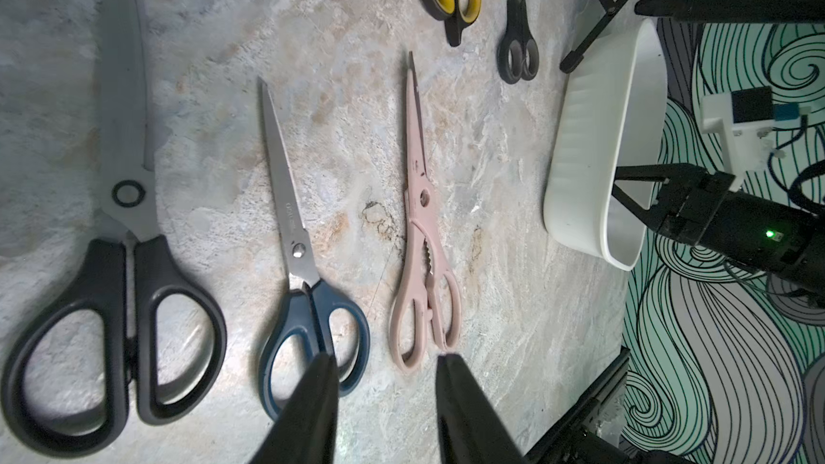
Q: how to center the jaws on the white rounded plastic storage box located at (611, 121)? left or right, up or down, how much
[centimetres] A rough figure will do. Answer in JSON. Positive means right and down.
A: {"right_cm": 22, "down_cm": 0}
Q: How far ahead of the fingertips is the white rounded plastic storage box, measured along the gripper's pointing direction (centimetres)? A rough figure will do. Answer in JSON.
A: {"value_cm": 24}
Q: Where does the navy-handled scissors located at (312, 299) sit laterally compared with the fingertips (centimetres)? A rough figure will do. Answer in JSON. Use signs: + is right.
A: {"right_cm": -4}
